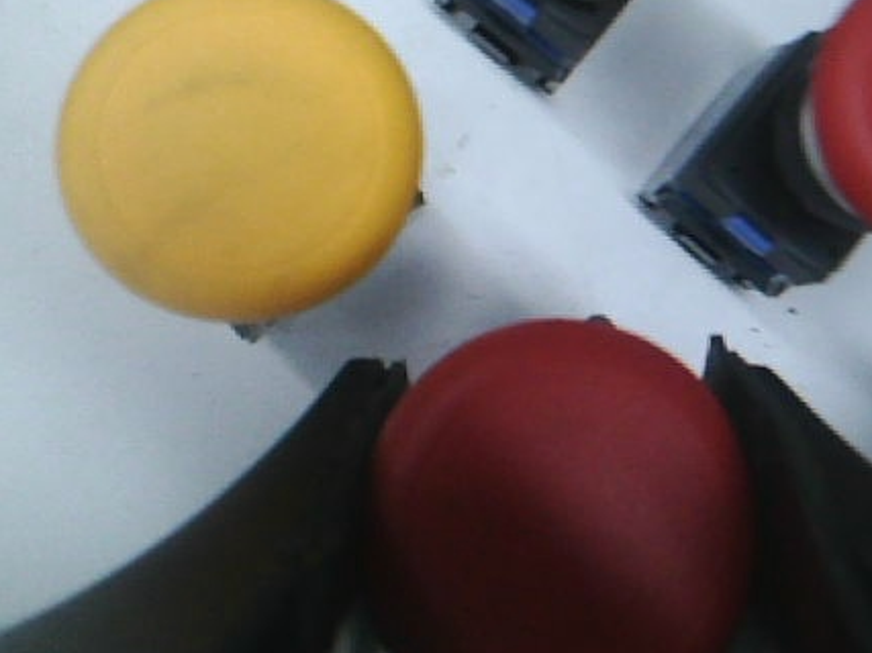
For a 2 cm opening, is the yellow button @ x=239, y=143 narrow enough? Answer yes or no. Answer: No.
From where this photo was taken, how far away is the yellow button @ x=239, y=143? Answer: Estimated at 10.7 cm.
